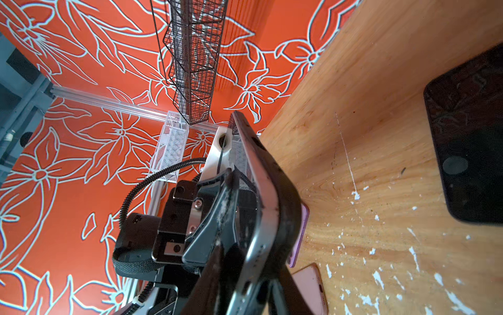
1. How far does the hand need to go straight ahead to be even with the pink phone case located at (306, 277)?
5.9 inches.
2. Right or left: which way to slide the gripper toward the pink phone case located at (306, 277)?
Right.
3. What vertical jog, in the gripper frame, puts the fingertips in line with the pink phone case located at (306, 277)?
Down 11.2 inches.
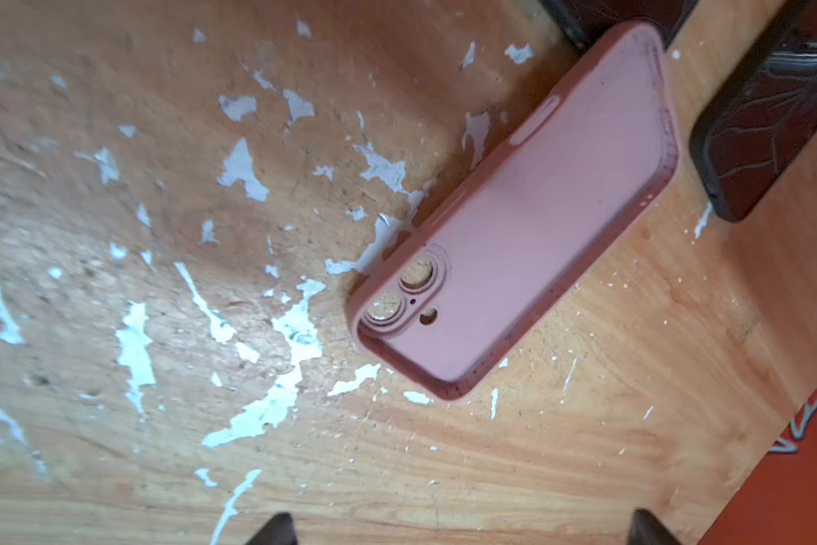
4. How far does the hand need to go straight ahead to be even with the salmon phone case located at (466, 287)?
3.9 inches.
5. What vertical jog, in the gripper frame, puts the fingertips in line with the salmon phone case located at (466, 287)?
Up 0.4 inches.
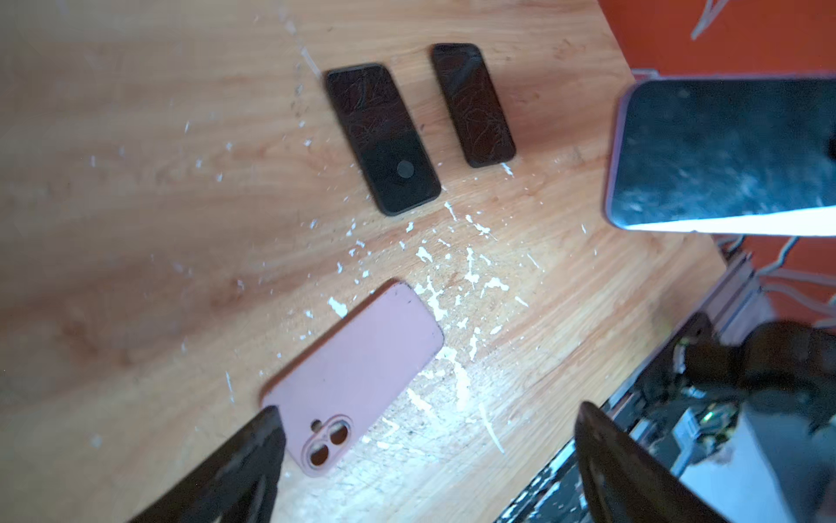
6. How far does the hand need to go straight ahead to be even with the pink phone case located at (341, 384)?
4.2 inches.
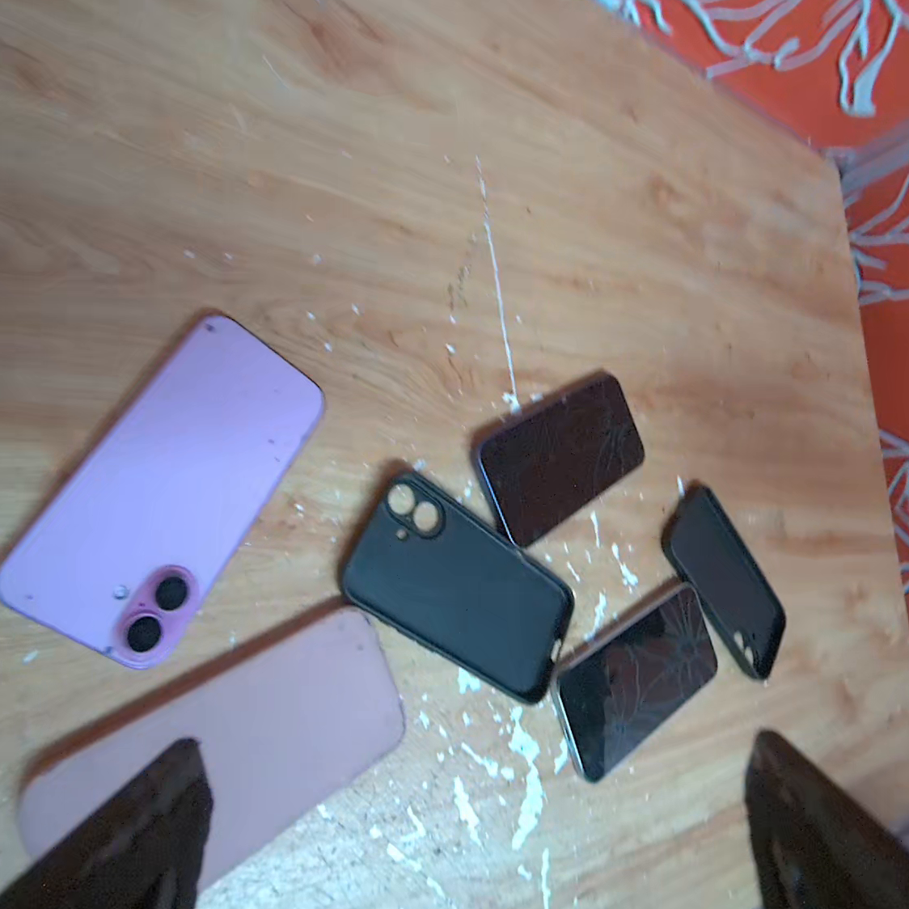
7. How far does the hand need to go straight ahead to be even with the matte black phone case located at (452, 587)?
7.5 inches.
